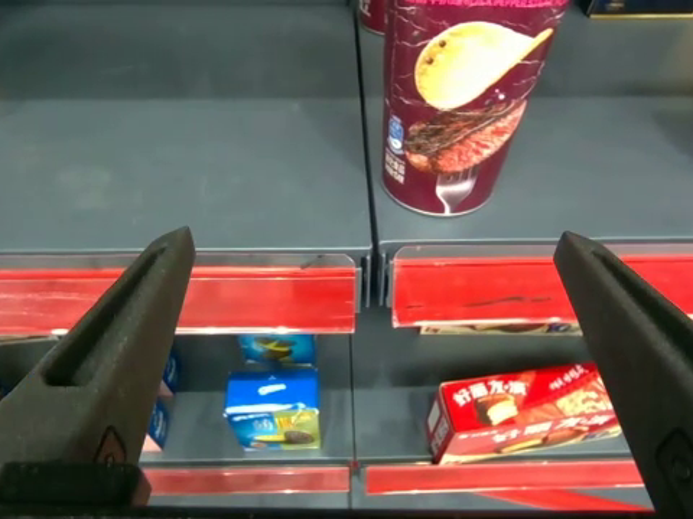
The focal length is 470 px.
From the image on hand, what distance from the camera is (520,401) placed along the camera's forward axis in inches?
18.81

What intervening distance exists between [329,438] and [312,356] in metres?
0.100

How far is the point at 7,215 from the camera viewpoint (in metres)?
0.263

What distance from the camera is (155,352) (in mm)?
98

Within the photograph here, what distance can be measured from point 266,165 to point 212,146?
40 mm

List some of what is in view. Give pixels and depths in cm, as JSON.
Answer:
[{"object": "red box", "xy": [519, 411], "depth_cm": 47.3}, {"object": "blue box", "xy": [270, 408], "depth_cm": 45.2}]

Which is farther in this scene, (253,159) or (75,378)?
(253,159)

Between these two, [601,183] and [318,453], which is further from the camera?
[318,453]

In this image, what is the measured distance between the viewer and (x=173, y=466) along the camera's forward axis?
523 mm

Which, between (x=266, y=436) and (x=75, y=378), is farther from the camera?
(x=266, y=436)

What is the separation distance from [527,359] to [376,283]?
0.433 metres

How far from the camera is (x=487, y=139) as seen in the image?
214 mm

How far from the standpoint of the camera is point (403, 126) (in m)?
0.219

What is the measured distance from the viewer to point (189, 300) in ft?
0.792

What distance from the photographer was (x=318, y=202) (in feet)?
0.856

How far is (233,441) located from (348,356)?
0.173m

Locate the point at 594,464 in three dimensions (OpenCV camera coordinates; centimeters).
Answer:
(28.6, 23.8, 54.0)

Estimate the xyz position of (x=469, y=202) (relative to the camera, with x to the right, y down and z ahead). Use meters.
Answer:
(0.065, -0.030, 0.246)
